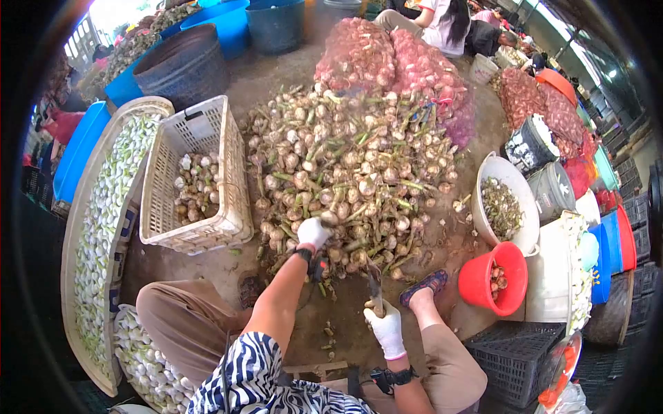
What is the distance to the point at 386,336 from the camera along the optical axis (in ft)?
1.26

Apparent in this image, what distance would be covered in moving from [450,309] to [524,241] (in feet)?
1.81

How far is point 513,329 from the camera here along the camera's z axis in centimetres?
61.0

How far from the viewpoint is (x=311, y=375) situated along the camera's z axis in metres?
0.59

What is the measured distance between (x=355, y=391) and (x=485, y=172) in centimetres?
119.4

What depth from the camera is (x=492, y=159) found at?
0.95m

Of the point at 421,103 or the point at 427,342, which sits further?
the point at 421,103

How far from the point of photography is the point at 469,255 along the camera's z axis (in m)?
0.87

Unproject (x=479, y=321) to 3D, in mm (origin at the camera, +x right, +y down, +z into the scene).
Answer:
(663, 522, 769)

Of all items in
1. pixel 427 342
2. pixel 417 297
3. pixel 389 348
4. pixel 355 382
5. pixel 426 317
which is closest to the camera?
pixel 389 348

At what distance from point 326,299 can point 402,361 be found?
41.5cm

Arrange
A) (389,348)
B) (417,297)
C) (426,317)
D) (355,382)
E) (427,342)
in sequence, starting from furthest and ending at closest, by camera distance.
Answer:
(417,297) > (426,317) > (427,342) > (355,382) > (389,348)

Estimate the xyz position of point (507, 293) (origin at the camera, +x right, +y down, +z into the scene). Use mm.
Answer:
(740, 353, 684)

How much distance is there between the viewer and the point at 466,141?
0.99 meters

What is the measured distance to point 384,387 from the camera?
1.176ft

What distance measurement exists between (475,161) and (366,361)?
1.19 metres

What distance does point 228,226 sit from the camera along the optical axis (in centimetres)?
57.4

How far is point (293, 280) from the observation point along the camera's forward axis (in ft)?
1.44

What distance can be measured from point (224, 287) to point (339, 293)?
0.45 meters

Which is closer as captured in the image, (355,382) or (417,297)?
(355,382)

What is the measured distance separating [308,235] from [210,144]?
0.69 metres

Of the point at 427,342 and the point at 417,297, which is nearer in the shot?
the point at 427,342

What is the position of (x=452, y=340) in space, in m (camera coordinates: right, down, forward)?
(0.317, 0.364, 0.467)
